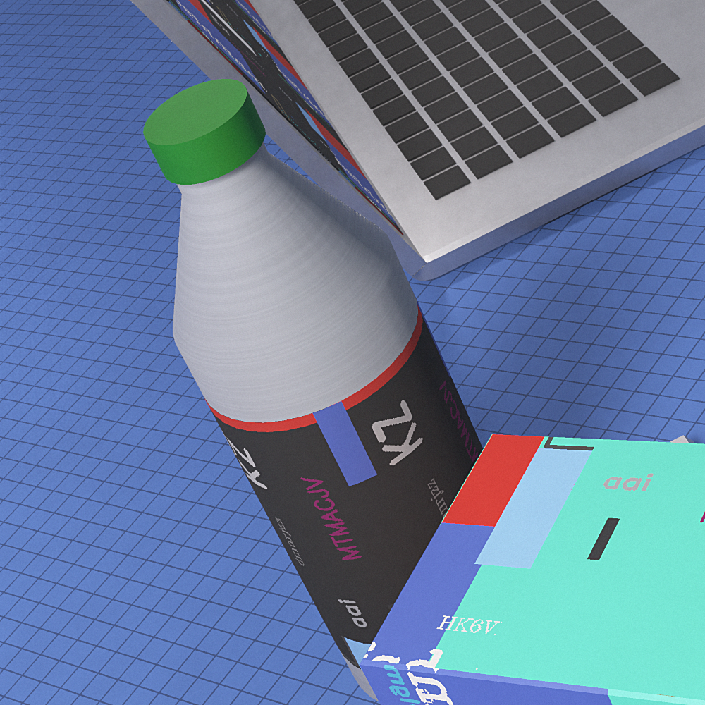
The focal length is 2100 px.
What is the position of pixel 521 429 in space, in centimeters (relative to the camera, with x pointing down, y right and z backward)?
(2.7, 5.9, -73.3)

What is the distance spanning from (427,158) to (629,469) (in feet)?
1.525

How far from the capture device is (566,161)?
83.5 cm

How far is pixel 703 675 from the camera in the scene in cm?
37.3

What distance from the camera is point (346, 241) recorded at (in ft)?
1.871

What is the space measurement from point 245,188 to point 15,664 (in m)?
0.251

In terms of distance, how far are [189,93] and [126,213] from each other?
1.318 feet

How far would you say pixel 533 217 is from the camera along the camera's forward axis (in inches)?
32.36

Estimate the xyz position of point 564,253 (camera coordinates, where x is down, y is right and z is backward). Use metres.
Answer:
(-0.038, 0.082, -0.807)

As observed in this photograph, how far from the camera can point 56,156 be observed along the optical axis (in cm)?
103.6

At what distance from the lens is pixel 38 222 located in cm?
98.8

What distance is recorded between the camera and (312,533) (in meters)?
0.605

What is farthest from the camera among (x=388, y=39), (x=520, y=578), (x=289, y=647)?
(x=388, y=39)

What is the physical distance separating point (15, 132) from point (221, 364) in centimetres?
53.5

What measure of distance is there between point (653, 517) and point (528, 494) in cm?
3.0

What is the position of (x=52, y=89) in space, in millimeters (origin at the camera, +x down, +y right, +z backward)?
(-138, -157, -1099)

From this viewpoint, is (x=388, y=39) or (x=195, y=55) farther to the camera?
(x=388, y=39)

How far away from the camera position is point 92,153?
3.359ft

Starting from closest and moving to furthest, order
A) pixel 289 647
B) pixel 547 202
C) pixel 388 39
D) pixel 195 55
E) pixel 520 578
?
pixel 520 578 < pixel 289 647 < pixel 195 55 < pixel 547 202 < pixel 388 39

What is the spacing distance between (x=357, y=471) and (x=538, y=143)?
29.9 centimetres

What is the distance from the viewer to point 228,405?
582mm

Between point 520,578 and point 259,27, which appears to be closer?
point 520,578

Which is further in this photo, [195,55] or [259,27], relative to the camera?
[259,27]
